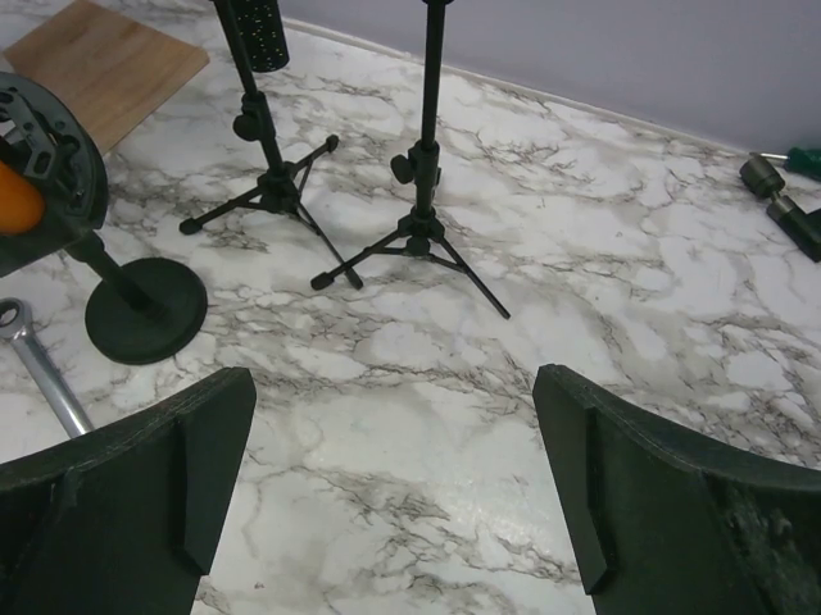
> Is 'go right' good advice for getting the gripper to the orange microphone, judging by the camera view?
A: no B: yes
A: no
> To move the orange microphone closer to the middle of the picture, which way would it have to go, left or right?
A: right B: left
A: right
